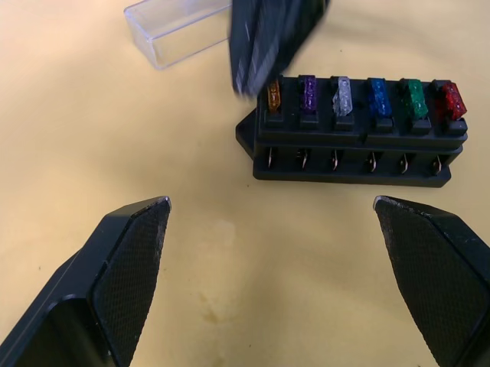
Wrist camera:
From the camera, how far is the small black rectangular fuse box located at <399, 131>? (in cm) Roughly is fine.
14 centimetres
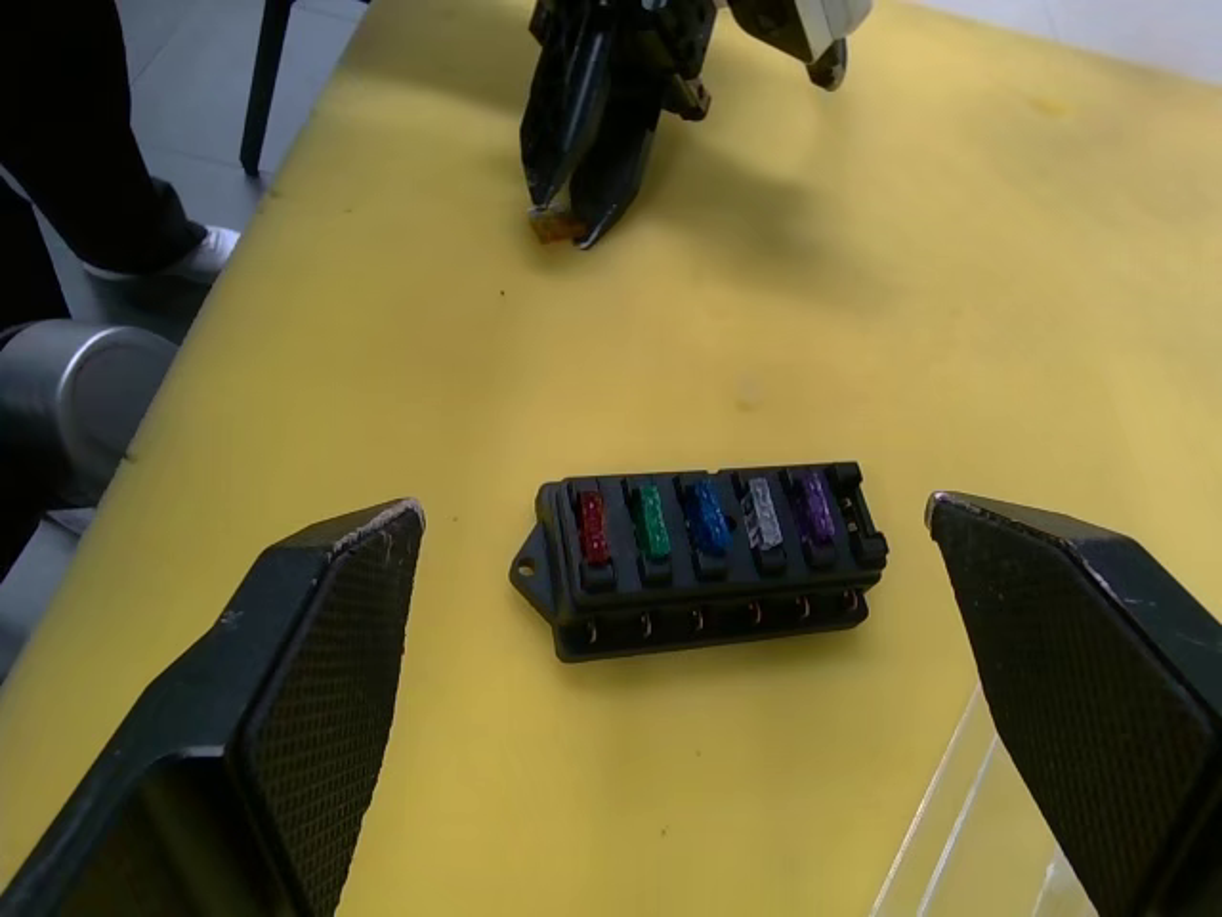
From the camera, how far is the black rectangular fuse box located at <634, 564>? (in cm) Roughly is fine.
19 centimetres
